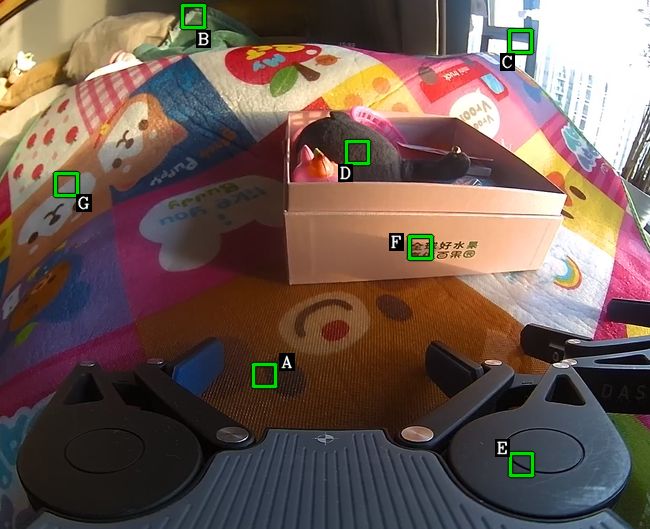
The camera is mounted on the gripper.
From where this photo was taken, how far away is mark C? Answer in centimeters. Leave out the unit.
178.3
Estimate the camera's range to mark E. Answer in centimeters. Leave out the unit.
4.3
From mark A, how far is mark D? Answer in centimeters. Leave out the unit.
15.8
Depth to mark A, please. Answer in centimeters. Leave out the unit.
14.7
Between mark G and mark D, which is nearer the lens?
mark D
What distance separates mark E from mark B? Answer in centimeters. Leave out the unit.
104.9
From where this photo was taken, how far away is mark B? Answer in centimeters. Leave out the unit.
63.6
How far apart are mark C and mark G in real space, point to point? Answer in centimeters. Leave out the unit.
308.4
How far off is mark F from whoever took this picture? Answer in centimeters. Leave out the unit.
18.8
